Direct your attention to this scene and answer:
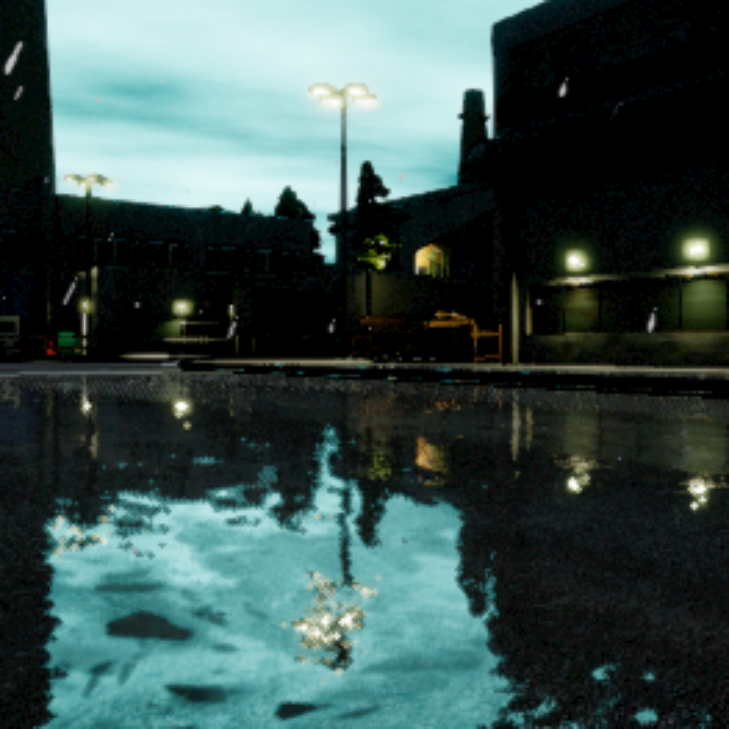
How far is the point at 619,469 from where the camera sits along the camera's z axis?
5.64 meters

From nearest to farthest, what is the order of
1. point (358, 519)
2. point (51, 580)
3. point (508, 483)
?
point (51, 580)
point (358, 519)
point (508, 483)

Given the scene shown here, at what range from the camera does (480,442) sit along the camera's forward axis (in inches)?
296

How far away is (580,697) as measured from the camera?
2012 millimetres

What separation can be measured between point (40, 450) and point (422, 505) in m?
4.14

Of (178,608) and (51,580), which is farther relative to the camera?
(51,580)

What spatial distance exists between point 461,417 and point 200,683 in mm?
8084

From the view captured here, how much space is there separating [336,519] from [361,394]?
10959mm

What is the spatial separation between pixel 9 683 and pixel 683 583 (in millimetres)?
1977

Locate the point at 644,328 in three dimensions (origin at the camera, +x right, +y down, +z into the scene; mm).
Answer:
(7685, -947, 23093)

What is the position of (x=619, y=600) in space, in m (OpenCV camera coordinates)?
(0.83, 0.76, 2.75)

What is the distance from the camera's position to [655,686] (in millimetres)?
2039

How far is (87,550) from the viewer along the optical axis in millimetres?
3891

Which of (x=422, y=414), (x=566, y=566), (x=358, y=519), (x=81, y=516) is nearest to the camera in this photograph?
(x=566, y=566)

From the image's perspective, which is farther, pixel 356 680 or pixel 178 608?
pixel 178 608

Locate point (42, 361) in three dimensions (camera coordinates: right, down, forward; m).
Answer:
(-14.89, -0.13, 47.76)

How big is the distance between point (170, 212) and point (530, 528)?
62357mm

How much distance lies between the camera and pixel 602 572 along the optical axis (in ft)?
10.2

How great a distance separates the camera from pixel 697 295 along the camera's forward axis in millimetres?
21510

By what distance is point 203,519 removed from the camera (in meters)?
4.45

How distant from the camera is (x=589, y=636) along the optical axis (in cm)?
243

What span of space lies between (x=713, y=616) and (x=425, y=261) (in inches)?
2396
